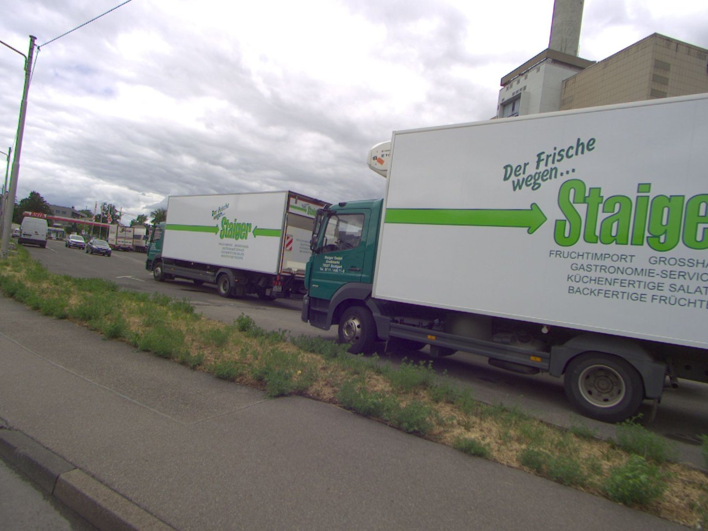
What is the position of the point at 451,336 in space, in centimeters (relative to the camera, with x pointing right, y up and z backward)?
(139, -98, -629)

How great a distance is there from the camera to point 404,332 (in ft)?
22.1

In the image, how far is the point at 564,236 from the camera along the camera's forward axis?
5514mm

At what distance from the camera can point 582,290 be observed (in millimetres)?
5319

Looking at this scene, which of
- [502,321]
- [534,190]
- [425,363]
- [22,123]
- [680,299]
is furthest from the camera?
[22,123]

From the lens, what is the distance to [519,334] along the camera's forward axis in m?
6.14

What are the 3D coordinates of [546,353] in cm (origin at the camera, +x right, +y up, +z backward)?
(243, -108, -560)

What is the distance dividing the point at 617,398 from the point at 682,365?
0.90m

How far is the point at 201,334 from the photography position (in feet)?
21.3

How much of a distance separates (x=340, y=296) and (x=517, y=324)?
2.86 m

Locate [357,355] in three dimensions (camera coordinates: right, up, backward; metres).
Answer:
(0.05, -1.43, -7.18)

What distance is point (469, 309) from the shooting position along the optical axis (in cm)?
606

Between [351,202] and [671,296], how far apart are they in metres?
4.73

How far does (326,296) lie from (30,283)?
7.78 meters

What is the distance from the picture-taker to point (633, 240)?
509 cm

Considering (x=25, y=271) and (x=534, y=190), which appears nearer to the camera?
(x=534, y=190)

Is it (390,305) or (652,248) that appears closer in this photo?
(652,248)

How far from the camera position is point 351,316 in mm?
7483

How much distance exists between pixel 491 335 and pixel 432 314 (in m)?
1.01

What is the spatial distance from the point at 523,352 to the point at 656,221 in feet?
6.77

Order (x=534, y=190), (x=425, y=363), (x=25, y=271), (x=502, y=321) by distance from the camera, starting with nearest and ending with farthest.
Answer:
(x=534, y=190), (x=502, y=321), (x=425, y=363), (x=25, y=271)

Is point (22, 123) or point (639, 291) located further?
point (22, 123)

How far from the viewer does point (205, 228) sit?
1676cm
